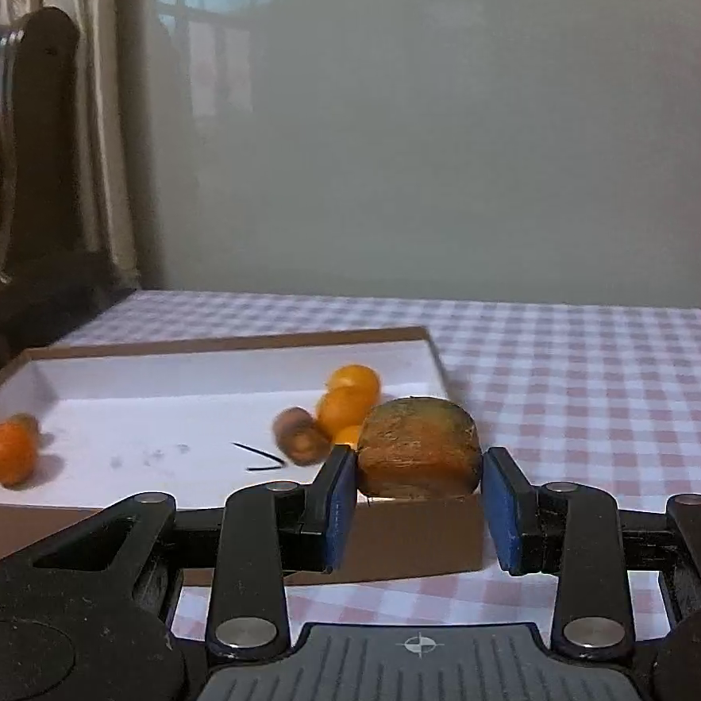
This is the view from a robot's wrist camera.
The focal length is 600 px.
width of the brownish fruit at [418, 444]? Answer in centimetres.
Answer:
Around 3.0 cm.
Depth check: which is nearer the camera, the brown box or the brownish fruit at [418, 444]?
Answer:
The brownish fruit.
